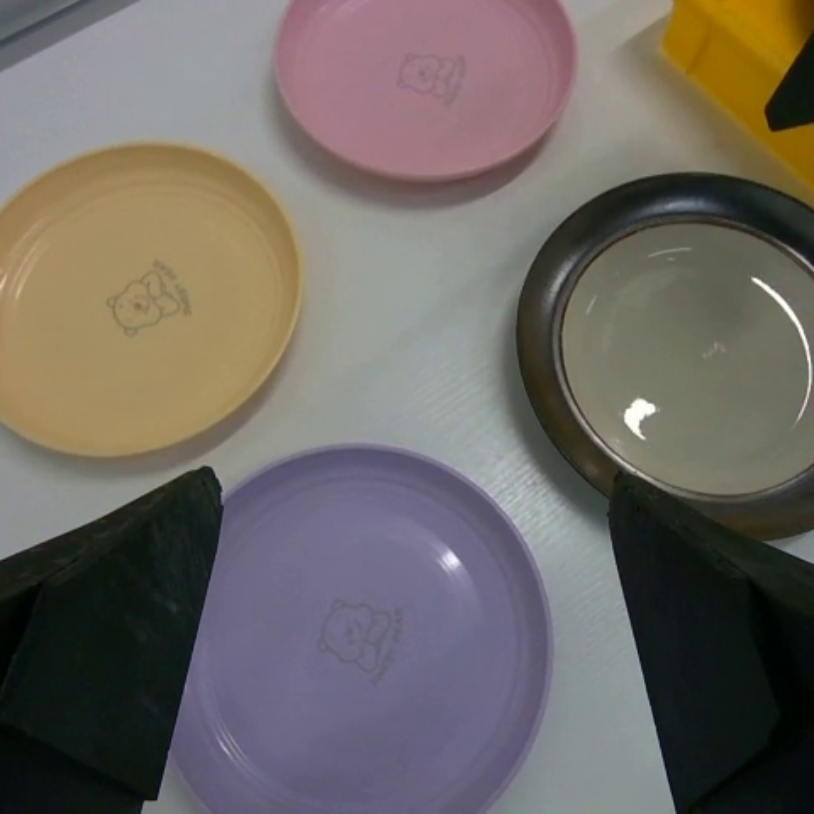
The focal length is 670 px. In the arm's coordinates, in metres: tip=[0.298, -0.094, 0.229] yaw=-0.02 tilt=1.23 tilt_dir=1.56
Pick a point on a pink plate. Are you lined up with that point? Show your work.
Pink plate: at (414, 89)
Spot straight below the gripper: (445, 586)
Gap right in the image ≈ -0.019 m
Gap up in the image ≈ 0.324 m
Image right, in the arm's axes = (cos(yaw), sin(yaw)) = (cos(-0.02), sin(-0.02)) = (1.000, -0.020)
Image up, in the arm's axes = (-sin(yaw), cos(yaw)) = (0.020, 1.000)
Move = gap right · image right + gap up · image up = -0.019 · (1.000, -0.020) + 0.324 · (0.020, 1.000) = (-0.013, 0.324) m
Target = tip + move = (0.298, -0.094) + (-0.013, 0.324) = (0.285, 0.230) m
Distance to move = √((-0.013)² + 0.324²) = 0.324 m
Lined up (within 0.02 m)? 0.324 ≥ 0.02, so no
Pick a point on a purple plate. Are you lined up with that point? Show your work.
Purple plate: at (372, 662)
Spot straight below the gripper: (445, 586)
Gap right in the image ≈ -0.038 m
Gap up in the image ≈ -0.037 m
Image right, in the arm's axes = (cos(yaw), sin(yaw)) = (cos(-0.02), sin(-0.02)) = (1.000, -0.020)
Image up, in the arm's axes = (-sin(yaw), cos(yaw)) = (0.020, 1.000)
Move = gap right · image right + gap up · image up = -0.038 · (1.000, -0.020) + (-0.037) · (0.020, 1.000) = (-0.039, -0.036) m
Target = tip + move = (0.298, -0.094) + (-0.039, -0.036) = (0.259, -0.130) m
Distance to move = √((-0.039)² + (-0.036)²) = 0.053 m
Lined up (within 0.02 m)? 0.053 ≥ 0.02, so no
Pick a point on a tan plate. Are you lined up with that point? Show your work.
Tan plate: at (128, 295)
Spot straight below the gripper: (445, 586)
Gap right in the image ≈ -0.190 m
Gap up in the image ≈ 0.169 m
Image right, in the arm's axes = (cos(yaw), sin(yaw)) = (cos(-0.02), sin(-0.02)) = (1.000, -0.020)
Image up, in the arm's axes = (-sin(yaw), cos(yaw)) = (0.020, 1.000)
Move = gap right · image right + gap up · image up = -0.190 · (1.000, -0.020) + 0.169 · (0.020, 1.000) = (-0.187, 0.173) m
Target = tip + move = (0.298, -0.094) + (-0.187, 0.173) = (0.111, 0.079) m
Distance to move = √((-0.187)² + 0.173²) = 0.255 m
Lined up (within 0.02 m)? 0.255 ≥ 0.02, so no
